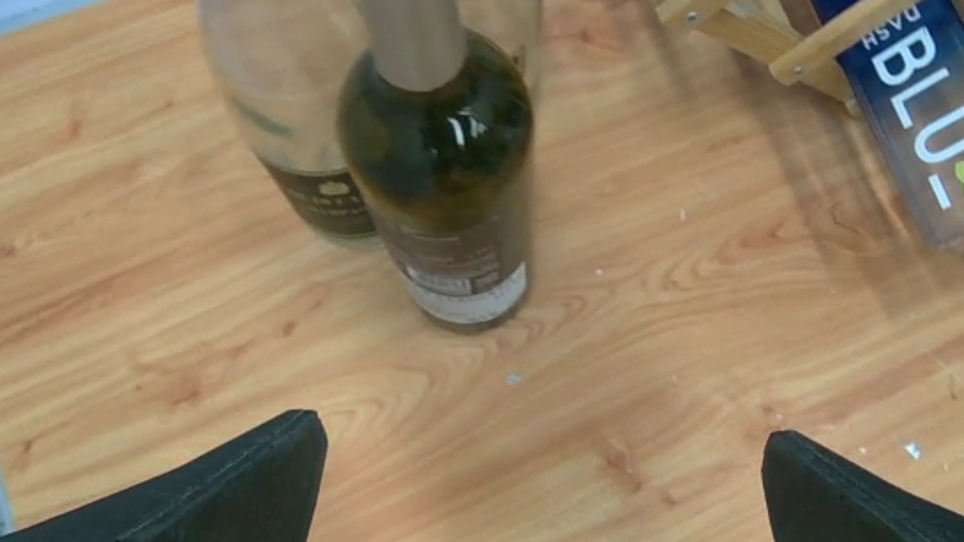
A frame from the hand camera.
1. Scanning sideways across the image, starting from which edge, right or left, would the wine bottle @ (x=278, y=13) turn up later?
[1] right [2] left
1
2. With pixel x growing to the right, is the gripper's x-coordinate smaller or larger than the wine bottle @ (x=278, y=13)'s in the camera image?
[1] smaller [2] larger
2
